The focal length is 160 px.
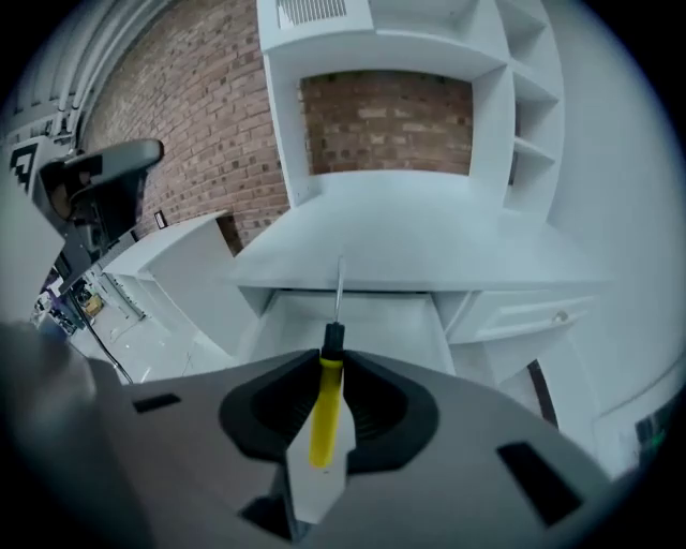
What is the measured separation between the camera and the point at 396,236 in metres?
0.271

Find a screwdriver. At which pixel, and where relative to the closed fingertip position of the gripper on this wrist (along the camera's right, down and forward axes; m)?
(327, 395), offset (-0.002, 0.034, -0.006)

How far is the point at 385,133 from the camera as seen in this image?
1.764ft

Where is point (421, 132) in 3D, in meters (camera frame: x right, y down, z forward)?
(0.342, -0.594, 0.509)

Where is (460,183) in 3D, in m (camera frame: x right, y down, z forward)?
(0.503, -0.377, 0.536)

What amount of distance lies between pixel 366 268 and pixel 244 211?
929mm

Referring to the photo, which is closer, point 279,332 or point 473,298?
point 473,298

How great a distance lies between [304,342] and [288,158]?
51.8 centimetres

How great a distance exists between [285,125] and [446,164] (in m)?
0.675

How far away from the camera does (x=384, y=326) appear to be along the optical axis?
12.59 inches

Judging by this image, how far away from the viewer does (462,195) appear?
0.507 meters

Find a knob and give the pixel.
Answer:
(558, 316)

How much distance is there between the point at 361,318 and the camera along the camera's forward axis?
1.084 ft

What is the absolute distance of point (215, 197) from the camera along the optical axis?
0.782 meters

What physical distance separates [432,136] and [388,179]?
0.291 meters

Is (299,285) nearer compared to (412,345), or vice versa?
(299,285)

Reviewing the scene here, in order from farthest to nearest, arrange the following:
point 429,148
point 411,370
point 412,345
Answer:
1. point 429,148
2. point 412,345
3. point 411,370

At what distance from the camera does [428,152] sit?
1.834 ft

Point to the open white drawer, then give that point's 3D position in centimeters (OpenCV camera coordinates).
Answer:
(354, 322), at (3.0, 10.3, 33.5)

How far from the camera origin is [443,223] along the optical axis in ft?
0.999
